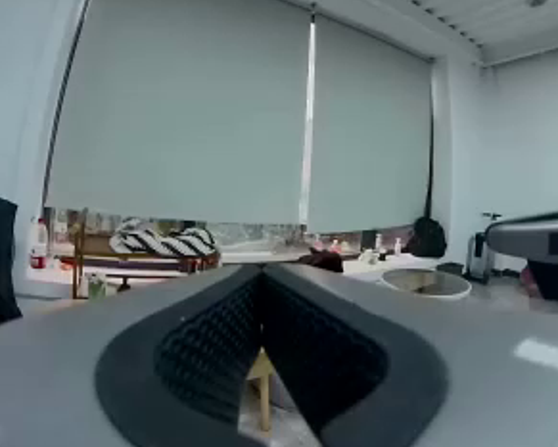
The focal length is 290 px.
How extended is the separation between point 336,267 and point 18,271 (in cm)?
204.4

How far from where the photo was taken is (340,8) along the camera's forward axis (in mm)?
2012

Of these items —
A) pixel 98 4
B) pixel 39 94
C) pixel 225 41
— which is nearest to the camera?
pixel 39 94

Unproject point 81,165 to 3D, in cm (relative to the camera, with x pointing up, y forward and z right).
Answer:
(26.9, 147.1, -115.4)

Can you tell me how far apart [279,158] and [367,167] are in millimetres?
907

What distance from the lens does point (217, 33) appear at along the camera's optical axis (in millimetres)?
1662

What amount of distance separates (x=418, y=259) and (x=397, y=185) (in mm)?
767

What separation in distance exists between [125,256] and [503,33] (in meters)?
4.28

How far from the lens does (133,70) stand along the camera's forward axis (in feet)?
4.83

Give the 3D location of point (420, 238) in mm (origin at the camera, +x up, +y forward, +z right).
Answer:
(-212, 2899, 1422)

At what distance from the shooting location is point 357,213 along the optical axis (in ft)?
8.35

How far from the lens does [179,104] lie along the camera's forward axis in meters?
1.66

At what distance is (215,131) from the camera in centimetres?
181.2

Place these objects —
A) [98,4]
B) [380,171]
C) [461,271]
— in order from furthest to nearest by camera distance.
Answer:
[461,271]
[380,171]
[98,4]

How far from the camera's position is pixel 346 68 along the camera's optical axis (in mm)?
2239

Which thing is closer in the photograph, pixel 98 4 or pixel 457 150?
pixel 98 4

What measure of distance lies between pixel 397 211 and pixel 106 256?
2.56 metres

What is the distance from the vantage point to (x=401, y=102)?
266.3 cm

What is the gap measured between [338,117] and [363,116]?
302mm

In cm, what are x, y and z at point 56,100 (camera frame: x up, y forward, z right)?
(61.1, 127.6, -127.8)

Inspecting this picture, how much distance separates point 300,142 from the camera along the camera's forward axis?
2.14 m

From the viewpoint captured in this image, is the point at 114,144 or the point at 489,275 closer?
the point at 114,144

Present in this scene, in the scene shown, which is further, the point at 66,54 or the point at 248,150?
the point at 248,150
